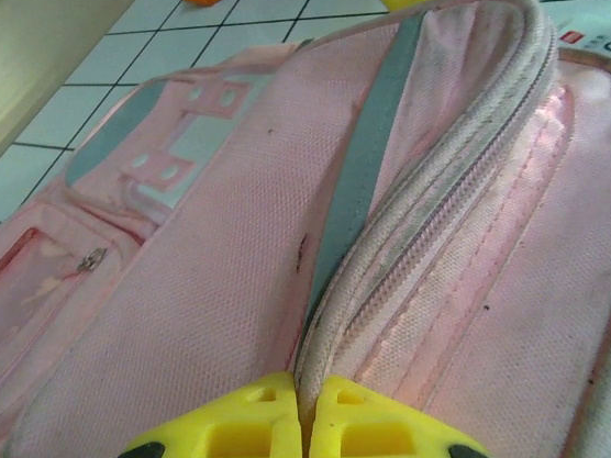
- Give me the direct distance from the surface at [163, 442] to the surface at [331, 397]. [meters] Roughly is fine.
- Close to 0.03 meters.
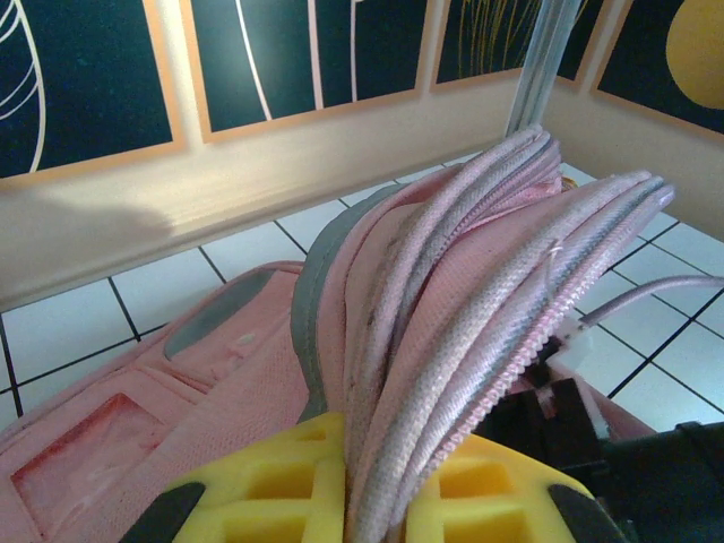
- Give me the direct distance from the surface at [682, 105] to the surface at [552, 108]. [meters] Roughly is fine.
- Close to 0.20 meters.
